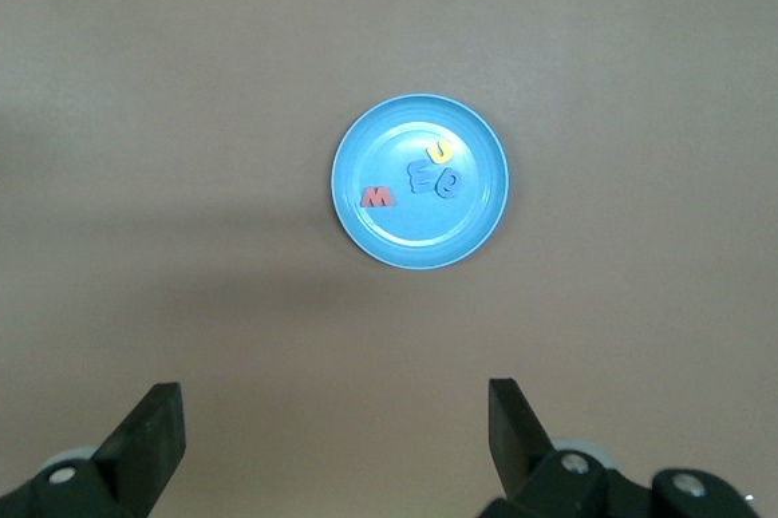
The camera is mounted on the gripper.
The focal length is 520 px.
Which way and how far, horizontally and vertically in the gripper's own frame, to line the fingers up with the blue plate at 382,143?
right by 1.1 in, then up by 2.8 in

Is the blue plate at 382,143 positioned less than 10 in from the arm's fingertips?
no

